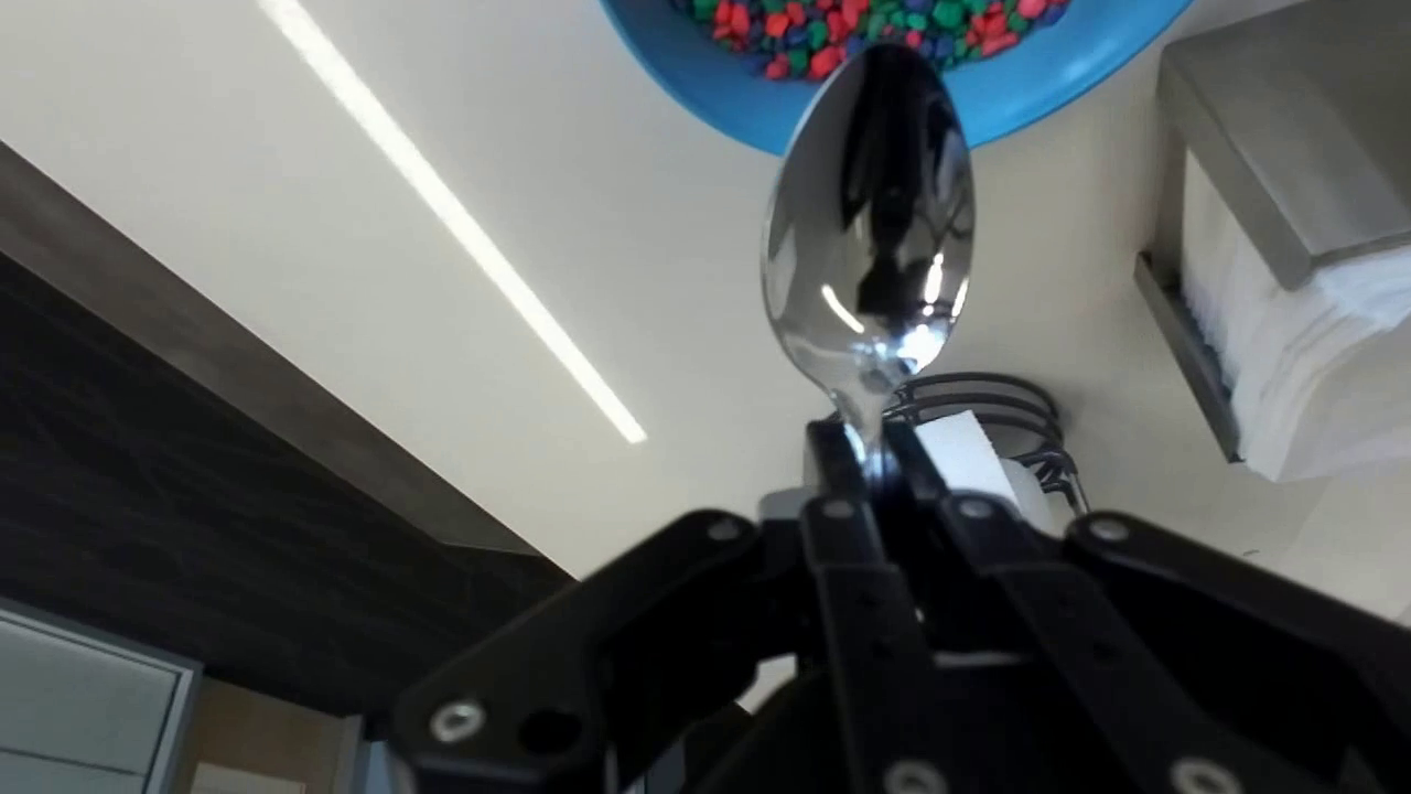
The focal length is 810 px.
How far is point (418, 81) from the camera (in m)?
0.30
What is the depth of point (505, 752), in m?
0.08
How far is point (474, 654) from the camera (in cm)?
9.4
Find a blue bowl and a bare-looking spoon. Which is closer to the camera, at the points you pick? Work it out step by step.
Blue bowl: pixel (1016, 86), depth ≈ 25.1 cm
Bare-looking spoon: pixel (869, 218), depth ≈ 14.5 cm
Depths: 14.5 < 25.1
Answer: bare-looking spoon
